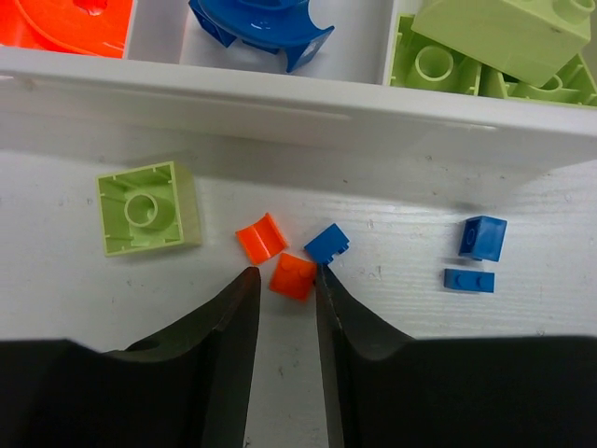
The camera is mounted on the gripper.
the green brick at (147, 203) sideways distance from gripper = Left 0.054 metres
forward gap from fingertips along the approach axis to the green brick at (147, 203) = 0.017 metres
